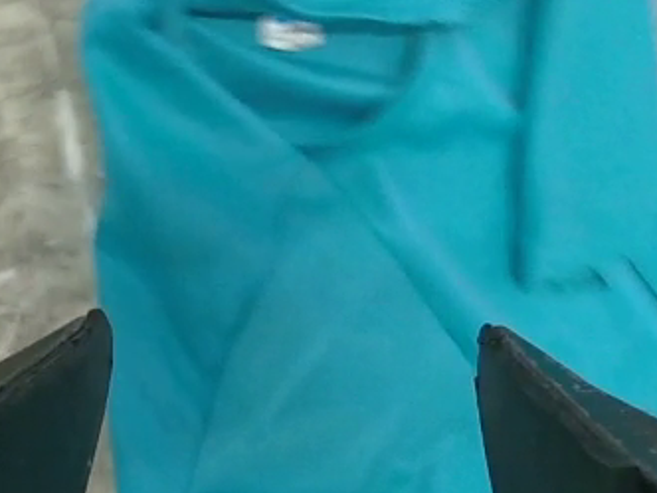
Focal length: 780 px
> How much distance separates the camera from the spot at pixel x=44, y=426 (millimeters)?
114 mm.
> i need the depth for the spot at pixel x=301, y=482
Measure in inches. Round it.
12 in.
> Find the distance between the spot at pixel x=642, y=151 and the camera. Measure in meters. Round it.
0.37 m.
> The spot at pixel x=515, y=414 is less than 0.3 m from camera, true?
Yes.
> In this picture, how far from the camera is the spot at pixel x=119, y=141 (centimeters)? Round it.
27 cm.
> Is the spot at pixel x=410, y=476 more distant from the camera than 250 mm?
Yes.
